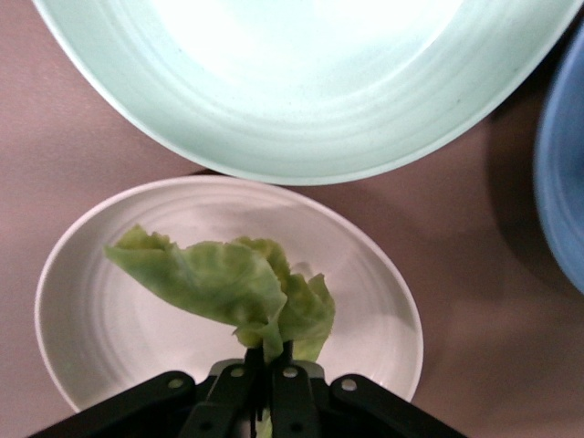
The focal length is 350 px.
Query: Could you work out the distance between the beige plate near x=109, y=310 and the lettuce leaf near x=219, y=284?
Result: 101mm
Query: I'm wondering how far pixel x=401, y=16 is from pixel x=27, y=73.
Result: 163mm
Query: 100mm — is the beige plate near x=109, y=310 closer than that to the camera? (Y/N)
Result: N
